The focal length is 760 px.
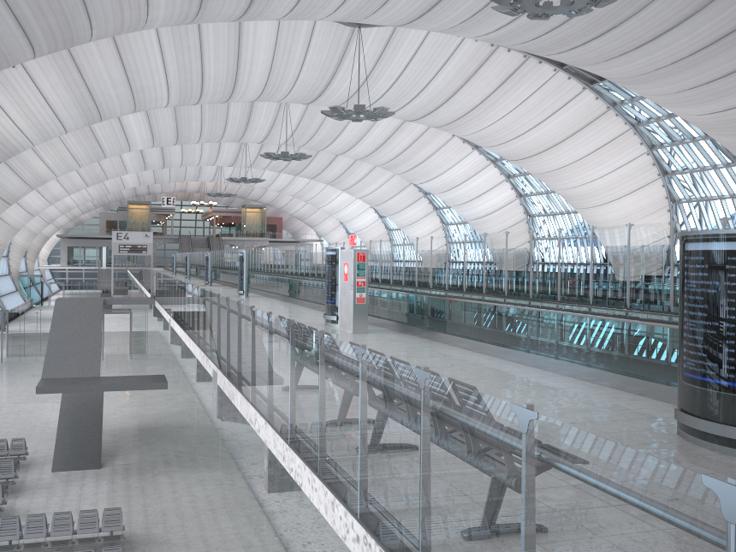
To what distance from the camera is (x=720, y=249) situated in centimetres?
646

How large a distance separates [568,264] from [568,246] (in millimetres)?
333

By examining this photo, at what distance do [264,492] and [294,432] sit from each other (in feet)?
53.6

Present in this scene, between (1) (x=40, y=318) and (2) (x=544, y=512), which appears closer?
(2) (x=544, y=512)

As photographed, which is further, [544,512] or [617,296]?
[617,296]

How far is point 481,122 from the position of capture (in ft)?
165

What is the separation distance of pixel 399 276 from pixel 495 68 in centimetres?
2738

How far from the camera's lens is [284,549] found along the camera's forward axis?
17.2 metres

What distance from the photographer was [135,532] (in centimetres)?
1806

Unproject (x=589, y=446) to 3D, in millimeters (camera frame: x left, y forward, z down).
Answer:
(-694, 2410, 534)

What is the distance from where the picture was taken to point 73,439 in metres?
24.7

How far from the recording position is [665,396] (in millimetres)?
8811

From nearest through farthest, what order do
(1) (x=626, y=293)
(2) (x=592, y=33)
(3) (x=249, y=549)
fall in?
(1) (x=626, y=293) → (3) (x=249, y=549) → (2) (x=592, y=33)

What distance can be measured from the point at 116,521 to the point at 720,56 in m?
29.9

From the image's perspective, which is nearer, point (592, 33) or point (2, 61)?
point (2, 61)

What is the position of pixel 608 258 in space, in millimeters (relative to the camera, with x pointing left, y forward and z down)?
(-3907, 12454, -281)

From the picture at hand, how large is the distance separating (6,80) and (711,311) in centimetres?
3852

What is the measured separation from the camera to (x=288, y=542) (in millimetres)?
17941

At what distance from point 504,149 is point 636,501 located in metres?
52.8

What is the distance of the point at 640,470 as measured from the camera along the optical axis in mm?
2178

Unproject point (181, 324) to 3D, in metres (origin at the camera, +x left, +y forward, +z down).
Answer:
(4.25, 17.17, 1.11)

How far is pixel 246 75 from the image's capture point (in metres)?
43.7

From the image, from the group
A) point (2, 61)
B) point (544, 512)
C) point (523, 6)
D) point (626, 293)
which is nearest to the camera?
point (544, 512)
